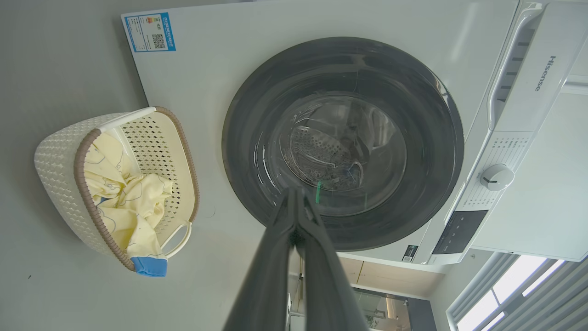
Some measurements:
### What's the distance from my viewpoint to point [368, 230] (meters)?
0.537

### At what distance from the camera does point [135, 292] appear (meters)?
0.576

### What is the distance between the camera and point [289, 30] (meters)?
0.377

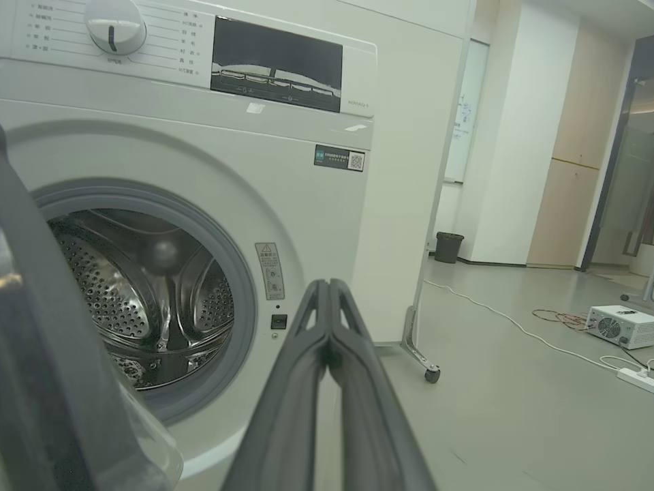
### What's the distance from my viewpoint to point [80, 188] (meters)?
0.352

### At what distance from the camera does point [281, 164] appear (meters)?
0.396

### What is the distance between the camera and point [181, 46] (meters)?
0.340

